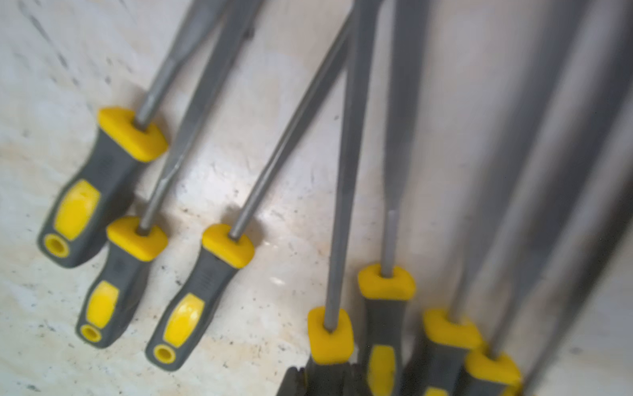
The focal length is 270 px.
> Depth to pixel (354, 241), please.
a: 1.8 inches b: 3.3 inches
b
> How far into the scene is pixel (437, 270), counting from the camera?
a: 0.8 inches b: 2.0 inches c: 1.3 inches d: 3.3 inches
d
> how far between pixel (598, 359) and pixel (437, 270)
a: 0.5 inches b: 2.5 inches c: 0.2 inches d: 1.1 inches
b
